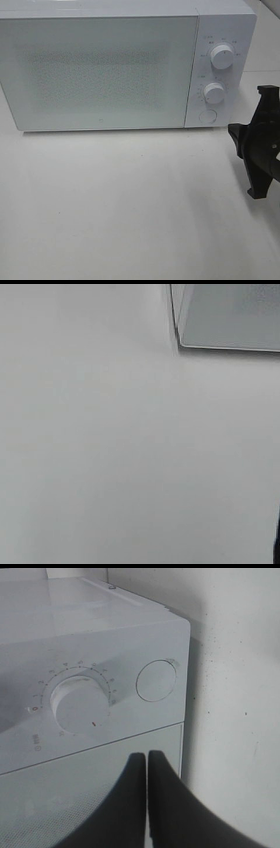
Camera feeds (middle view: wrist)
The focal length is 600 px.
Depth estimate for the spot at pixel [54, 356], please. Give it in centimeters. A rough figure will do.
Roughly 42 centimeters from the viewpoint.

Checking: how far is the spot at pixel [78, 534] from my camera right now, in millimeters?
Looks like 313 millimeters.

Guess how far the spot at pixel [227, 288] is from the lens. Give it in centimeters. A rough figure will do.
38 centimeters or so.

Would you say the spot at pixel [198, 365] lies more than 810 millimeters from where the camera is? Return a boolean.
False

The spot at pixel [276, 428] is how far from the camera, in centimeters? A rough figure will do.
Around 38 centimeters.

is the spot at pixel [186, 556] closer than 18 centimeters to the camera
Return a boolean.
False

